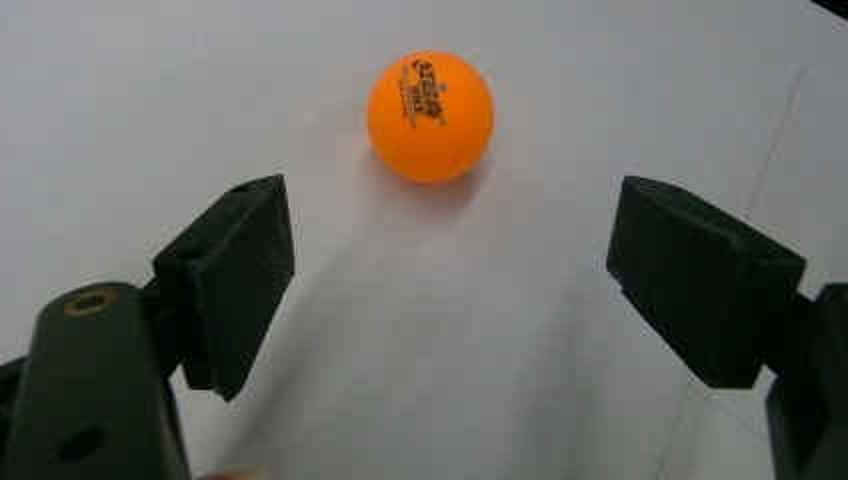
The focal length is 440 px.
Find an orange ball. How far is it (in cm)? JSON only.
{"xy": [431, 107], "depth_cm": 11.9}
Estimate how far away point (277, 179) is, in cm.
9.7
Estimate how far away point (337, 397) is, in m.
0.120
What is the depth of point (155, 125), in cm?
14.4
